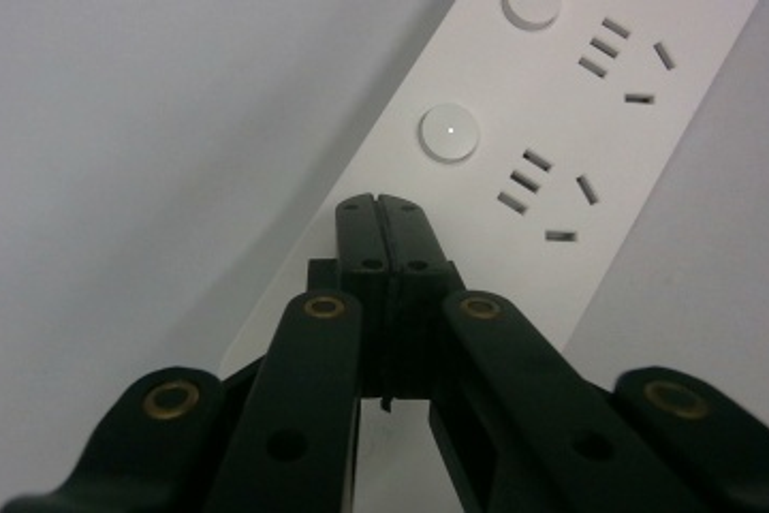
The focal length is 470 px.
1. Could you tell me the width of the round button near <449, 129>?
About 0.014 meters
